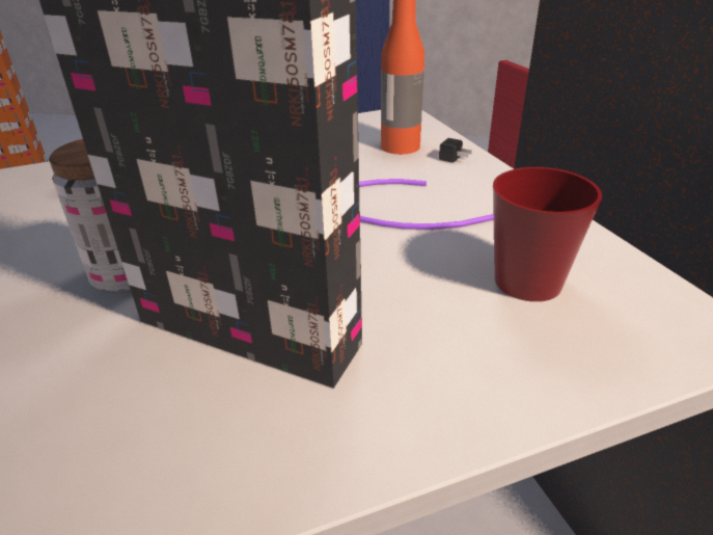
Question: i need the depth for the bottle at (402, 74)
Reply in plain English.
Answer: The bottle at (402, 74) lies at roughly 29 inches from the camera.

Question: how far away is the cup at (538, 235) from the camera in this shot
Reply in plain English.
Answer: The depth at the cup at (538, 235) is 18 inches.

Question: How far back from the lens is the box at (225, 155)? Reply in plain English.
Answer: By my estimate, the box at (225, 155) is 13 inches from the camera.

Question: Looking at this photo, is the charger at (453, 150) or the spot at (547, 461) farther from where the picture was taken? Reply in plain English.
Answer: As for the charger at (453, 150) and the spot at (547, 461), the farther away is the charger at (453, 150).

